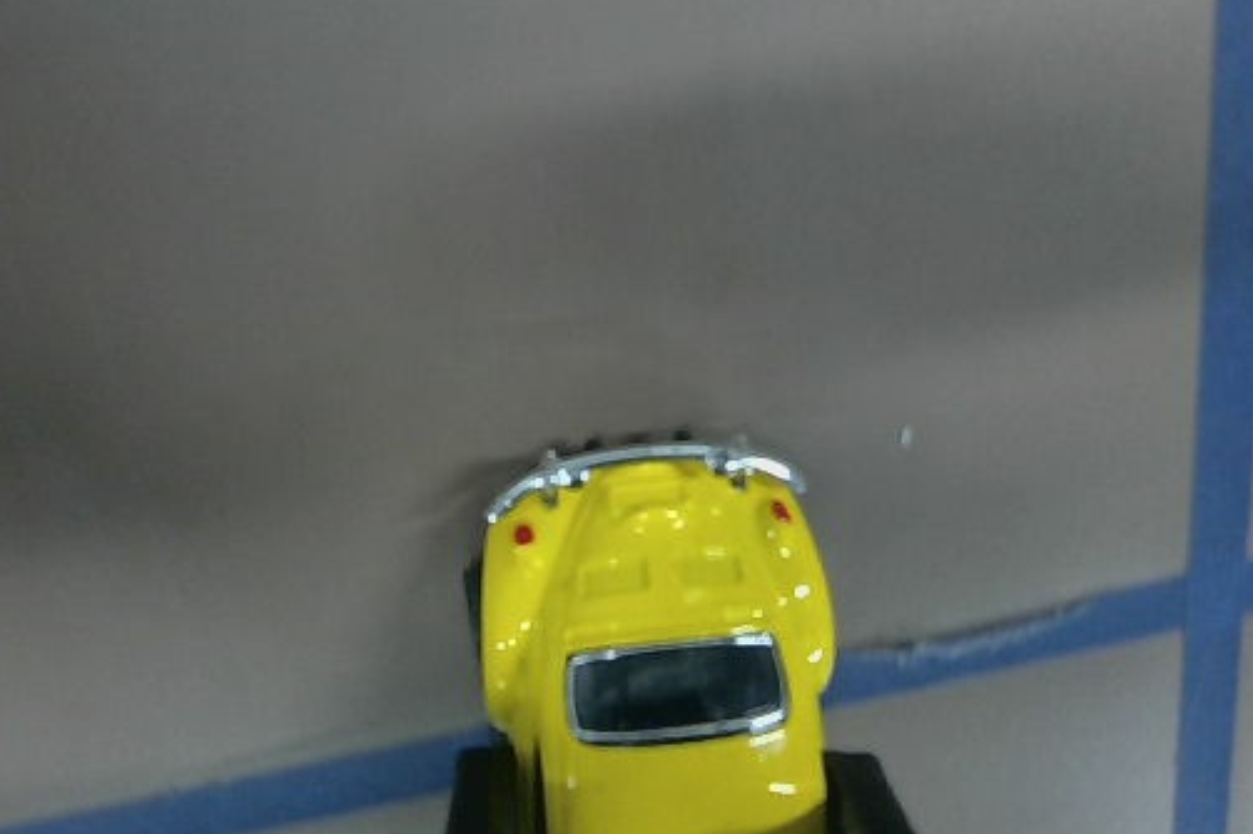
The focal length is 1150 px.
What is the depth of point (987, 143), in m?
0.15
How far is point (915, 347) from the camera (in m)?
0.16
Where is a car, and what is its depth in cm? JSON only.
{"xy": [653, 588], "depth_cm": 14.2}
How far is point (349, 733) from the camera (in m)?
0.17
